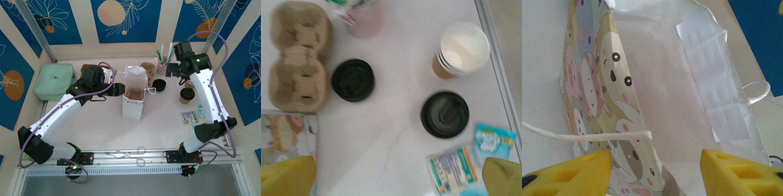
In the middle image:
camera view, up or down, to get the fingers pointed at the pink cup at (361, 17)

Go up.

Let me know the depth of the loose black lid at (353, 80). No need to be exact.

It's roughly 37 centimeters from the lens.

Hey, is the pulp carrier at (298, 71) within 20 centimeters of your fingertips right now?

no

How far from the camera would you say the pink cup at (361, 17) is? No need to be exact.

That's 32 centimeters.

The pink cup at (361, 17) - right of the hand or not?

no

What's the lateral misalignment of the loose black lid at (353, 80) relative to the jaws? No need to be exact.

Estimate: 10 centimeters left.

